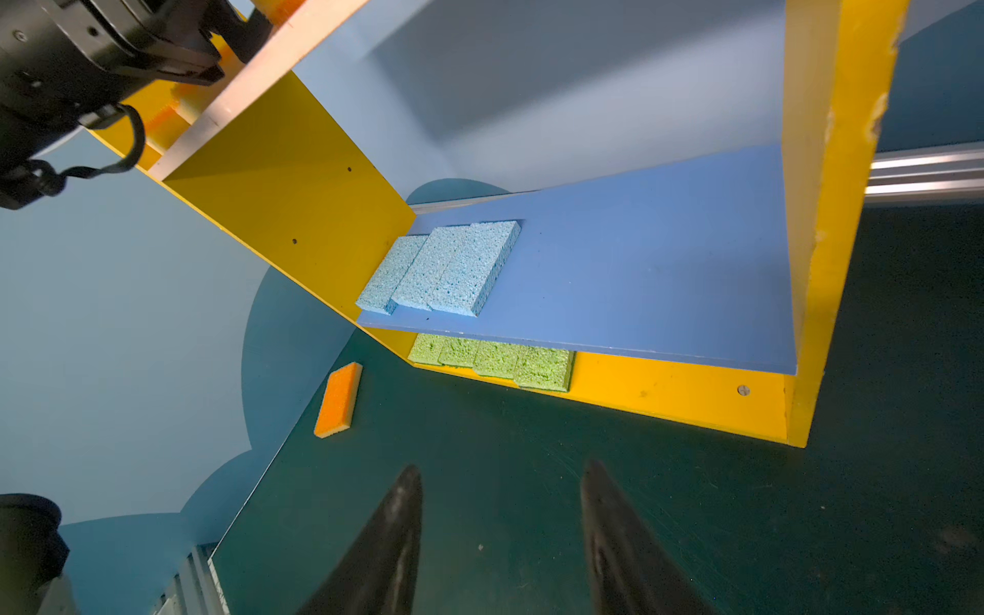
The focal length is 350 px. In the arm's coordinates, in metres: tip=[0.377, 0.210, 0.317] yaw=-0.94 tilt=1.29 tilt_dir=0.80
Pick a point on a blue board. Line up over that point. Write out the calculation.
Blue board: at (647, 267)
Going straight down, the gripper lands at: (675, 588)
Gap right in the image ~ 0.066 m (measured parallel to the ground, though from here the point appears left of the landing spot)
Gap up in the image ~ 0.187 m
Image right, in the arm's axes = (cos(yaw), sin(yaw)) = (cos(-0.94), sin(-0.94)) = (0.590, -0.808)
Image up, in the arm's axes = (-sin(yaw), cos(yaw)) = (0.808, 0.590)
Move = gap right * image right + gap up * image up = 0.066 * (0.590, -0.808) + 0.187 * (0.808, 0.590) = (0.190, 0.057) m
Goal = tip + move = (0.377, 0.210) + (0.190, 0.057) = (0.567, 0.267) m
Length of the move = sqrt(0.190**2 + 0.057**2) = 0.198 m
Lined up before the move (within 0.02 m)? 0.198 >= 0.02, so no
